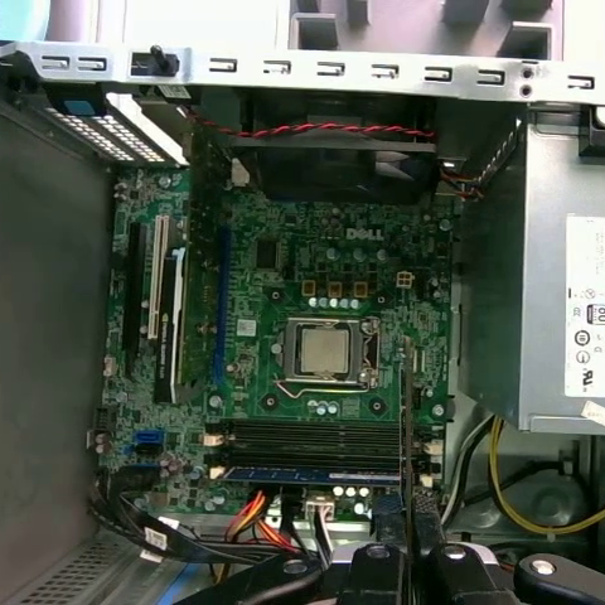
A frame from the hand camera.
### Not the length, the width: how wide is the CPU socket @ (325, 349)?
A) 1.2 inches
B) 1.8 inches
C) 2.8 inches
B

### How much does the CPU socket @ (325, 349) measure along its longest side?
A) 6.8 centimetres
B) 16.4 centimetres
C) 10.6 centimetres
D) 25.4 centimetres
A

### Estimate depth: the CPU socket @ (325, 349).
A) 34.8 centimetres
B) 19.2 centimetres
A

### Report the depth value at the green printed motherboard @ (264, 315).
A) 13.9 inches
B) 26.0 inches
A

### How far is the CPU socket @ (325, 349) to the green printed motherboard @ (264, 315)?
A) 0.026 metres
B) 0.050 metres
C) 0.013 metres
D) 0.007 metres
B

